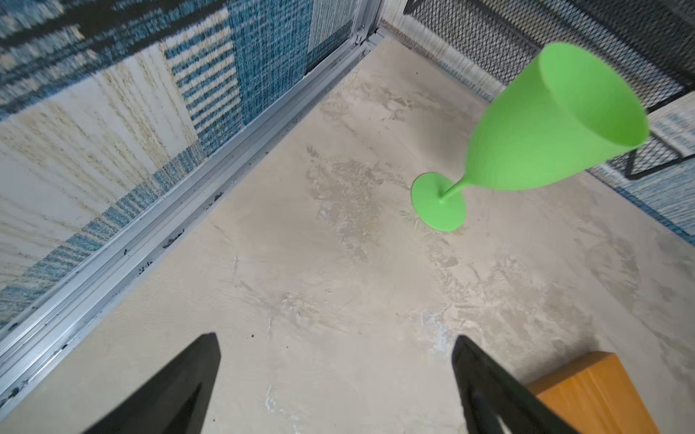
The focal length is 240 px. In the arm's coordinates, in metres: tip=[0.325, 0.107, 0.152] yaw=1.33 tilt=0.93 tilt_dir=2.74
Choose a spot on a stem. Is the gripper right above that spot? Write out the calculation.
Stem: pixel (462, 184)
Spot straight below the gripper: (298, 342)
Error right in the picture: about 0.161 m
Error up in the picture: about 0.140 m
Picture right, in the arm's axes = (cos(yaw), sin(yaw)) = (cos(1.33), sin(1.33)) = (0.238, 0.971)
Picture up, in the arm's axes = (-sin(yaw), cos(yaw)) = (-0.971, 0.238)
Move = error right * picture right + error up * picture up = 0.161 * (0.238, 0.971) + 0.140 * (-0.971, 0.238) = (-0.098, 0.190) m
Target = tip + move = (0.325, 0.107) + (-0.098, 0.190) = (0.227, 0.297) m
Length of the move = sqrt((-0.098)^2 + 0.190^2) = 0.214 m
Lined up (within 0.02 m)? 0.214 >= 0.02, so no
